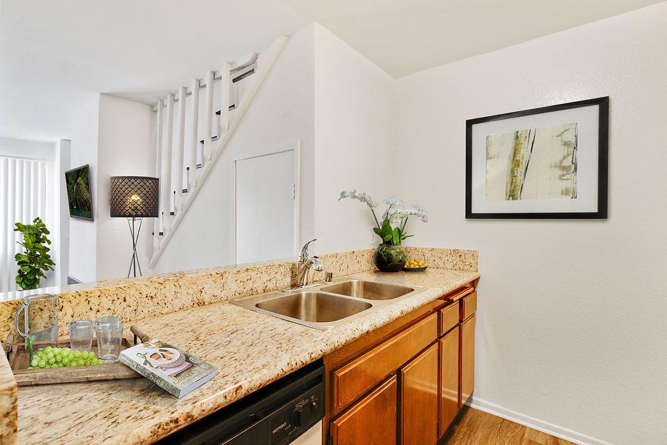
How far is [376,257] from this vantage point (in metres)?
2.30

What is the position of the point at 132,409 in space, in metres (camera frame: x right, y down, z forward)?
(-0.38, 0.36, 0.63)

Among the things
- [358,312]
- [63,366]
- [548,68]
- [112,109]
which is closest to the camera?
[63,366]

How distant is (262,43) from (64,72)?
5.64ft

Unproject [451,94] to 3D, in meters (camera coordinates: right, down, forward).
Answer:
(0.84, -0.92, 2.38)

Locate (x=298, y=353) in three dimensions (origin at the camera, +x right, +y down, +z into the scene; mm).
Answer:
(-96, 356, 904)

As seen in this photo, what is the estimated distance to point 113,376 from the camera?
74 cm

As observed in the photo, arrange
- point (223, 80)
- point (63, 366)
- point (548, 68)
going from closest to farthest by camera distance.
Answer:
1. point (63, 366)
2. point (548, 68)
3. point (223, 80)

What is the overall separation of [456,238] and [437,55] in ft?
4.18

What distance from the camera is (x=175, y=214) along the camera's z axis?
318 centimetres

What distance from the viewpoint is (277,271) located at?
5.54 ft

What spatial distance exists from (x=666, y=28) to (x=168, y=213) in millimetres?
3821

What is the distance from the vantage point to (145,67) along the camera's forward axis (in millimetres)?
2570

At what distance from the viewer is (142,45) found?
223cm

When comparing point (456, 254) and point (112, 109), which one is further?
point (112, 109)

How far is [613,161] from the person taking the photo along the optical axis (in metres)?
1.82

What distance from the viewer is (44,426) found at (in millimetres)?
565

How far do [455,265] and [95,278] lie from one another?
10.8ft

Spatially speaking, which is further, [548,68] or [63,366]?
[548,68]

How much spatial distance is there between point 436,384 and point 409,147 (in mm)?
1661

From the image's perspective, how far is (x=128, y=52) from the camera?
233 centimetres

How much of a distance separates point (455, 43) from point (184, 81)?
2185 millimetres

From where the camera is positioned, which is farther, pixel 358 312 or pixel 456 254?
pixel 456 254
